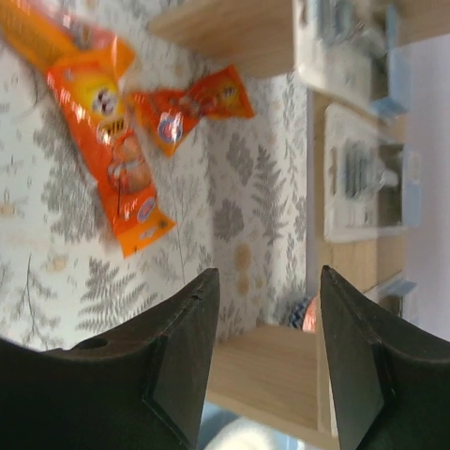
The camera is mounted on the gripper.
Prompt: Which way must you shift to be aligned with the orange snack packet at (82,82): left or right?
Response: The lateral correction needed for the orange snack packet at (82,82) is to the left.

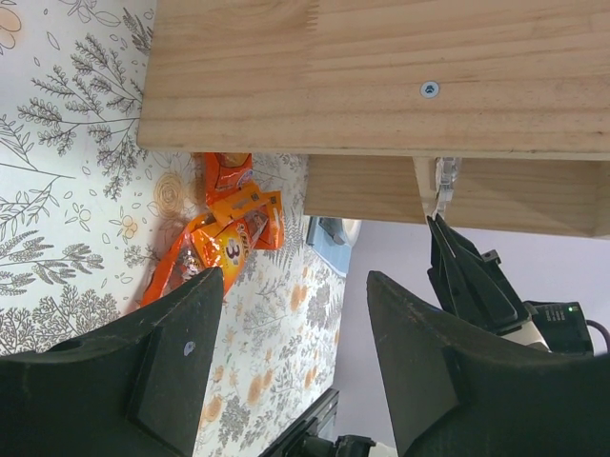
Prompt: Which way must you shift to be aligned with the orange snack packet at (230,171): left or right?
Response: The lateral correction needed for the orange snack packet at (230,171) is to the left.

